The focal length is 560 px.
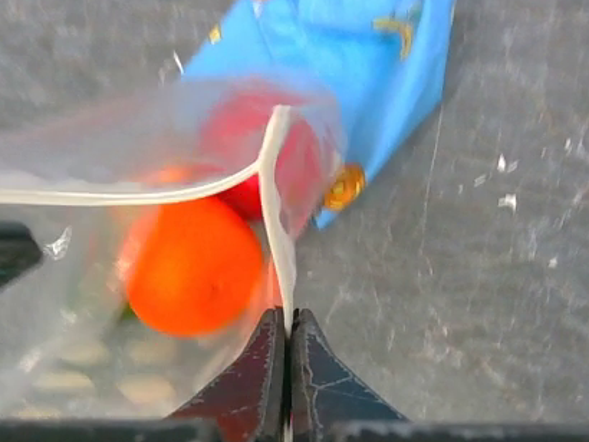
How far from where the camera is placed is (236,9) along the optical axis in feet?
1.34

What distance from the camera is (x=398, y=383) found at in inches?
13.57

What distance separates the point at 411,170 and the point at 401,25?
8.9 cm

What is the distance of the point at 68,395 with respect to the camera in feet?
1.24

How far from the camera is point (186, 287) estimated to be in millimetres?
317

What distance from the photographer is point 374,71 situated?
0.38 meters

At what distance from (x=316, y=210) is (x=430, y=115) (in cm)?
9.8

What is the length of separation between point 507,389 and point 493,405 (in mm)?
13

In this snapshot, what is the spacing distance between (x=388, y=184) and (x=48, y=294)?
0.791ft

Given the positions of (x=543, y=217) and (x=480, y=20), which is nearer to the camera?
(x=543, y=217)

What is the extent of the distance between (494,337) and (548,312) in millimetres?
36

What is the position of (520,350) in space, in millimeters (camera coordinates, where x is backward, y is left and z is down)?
(-336, -138, 79)

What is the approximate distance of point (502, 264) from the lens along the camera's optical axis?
0.35 meters

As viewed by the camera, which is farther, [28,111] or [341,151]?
[28,111]

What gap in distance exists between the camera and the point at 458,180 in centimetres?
36.1

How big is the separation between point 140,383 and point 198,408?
312mm

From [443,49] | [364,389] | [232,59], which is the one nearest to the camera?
[364,389]

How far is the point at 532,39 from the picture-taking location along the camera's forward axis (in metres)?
0.37

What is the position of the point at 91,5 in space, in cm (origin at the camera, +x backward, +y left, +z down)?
(-43.3, 15.4, -16.4)

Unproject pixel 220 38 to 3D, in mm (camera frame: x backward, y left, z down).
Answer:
(-407, 53, -130)

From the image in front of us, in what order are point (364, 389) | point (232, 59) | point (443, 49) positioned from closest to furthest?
point (364, 389) < point (443, 49) < point (232, 59)

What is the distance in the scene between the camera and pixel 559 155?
1.159ft

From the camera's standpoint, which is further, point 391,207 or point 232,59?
point 232,59
